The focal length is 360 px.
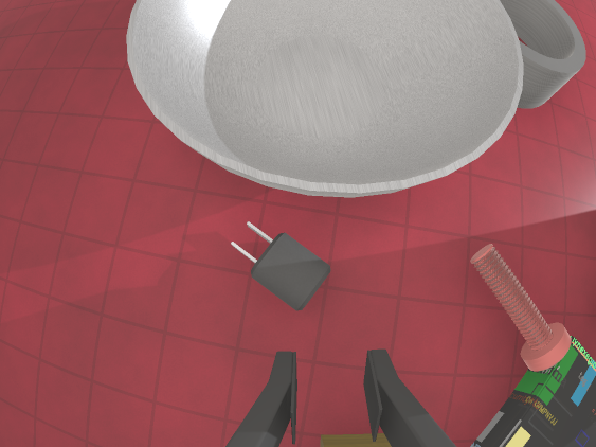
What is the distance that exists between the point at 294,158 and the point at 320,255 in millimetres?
53

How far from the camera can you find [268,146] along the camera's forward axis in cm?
18.9

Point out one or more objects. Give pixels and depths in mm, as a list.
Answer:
- bolt (523, 313): 162 mm
- bowl (326, 57): 215 mm
- plug (288, 269): 167 mm

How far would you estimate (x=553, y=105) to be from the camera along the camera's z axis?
22.0cm

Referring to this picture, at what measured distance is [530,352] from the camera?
0.164m

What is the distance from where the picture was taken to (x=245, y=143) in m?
0.181

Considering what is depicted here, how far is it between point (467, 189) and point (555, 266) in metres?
0.081

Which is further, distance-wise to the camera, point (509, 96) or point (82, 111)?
point (82, 111)

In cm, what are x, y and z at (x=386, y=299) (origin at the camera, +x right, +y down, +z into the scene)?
(4.7, 4.0, 18.4)

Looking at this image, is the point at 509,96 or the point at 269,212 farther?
the point at 269,212

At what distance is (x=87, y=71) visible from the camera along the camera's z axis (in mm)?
215

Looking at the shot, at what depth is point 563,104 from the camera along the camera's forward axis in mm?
221

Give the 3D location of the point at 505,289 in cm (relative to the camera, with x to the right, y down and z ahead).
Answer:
(10.9, 3.5, 16.6)

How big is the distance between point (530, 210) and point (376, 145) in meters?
0.112

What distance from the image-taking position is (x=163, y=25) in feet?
0.530

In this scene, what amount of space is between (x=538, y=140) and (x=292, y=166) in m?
0.178

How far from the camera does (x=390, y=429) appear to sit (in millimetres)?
122
